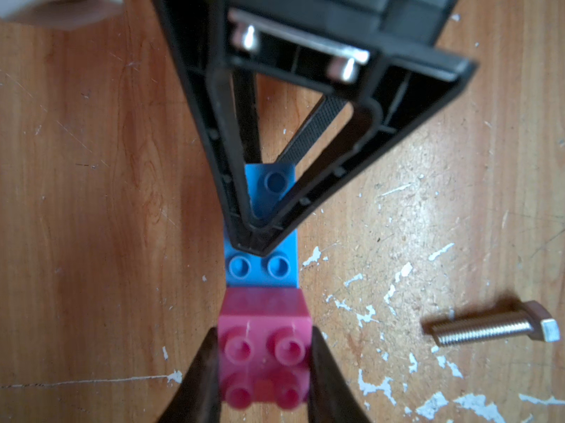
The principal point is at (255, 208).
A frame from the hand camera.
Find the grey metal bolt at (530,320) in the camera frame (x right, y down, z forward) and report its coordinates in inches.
(6.7, 2.7, 5.9)

